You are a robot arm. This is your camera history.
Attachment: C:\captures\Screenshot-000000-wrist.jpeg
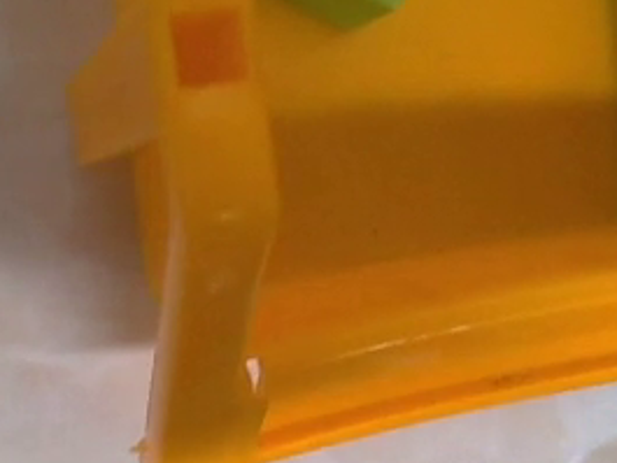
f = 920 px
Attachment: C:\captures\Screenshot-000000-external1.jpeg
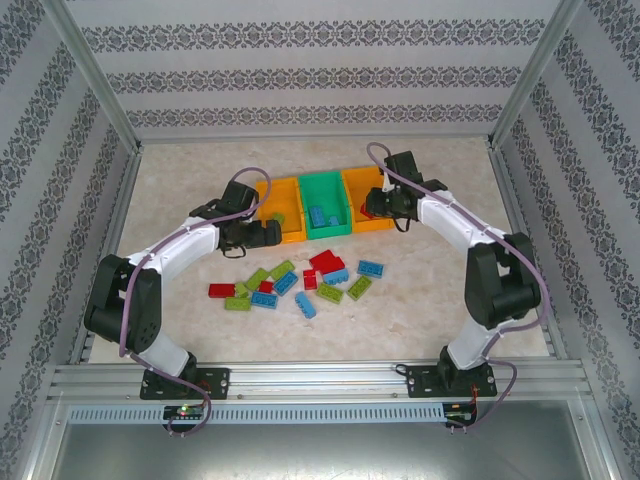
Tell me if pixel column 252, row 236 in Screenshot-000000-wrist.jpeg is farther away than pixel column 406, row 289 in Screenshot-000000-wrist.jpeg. no
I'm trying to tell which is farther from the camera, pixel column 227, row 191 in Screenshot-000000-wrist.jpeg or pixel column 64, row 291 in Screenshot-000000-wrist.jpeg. pixel column 64, row 291 in Screenshot-000000-wrist.jpeg
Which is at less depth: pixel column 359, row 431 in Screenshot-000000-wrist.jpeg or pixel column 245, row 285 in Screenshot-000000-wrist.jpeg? pixel column 245, row 285 in Screenshot-000000-wrist.jpeg
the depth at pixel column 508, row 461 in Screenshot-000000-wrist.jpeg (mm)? 190
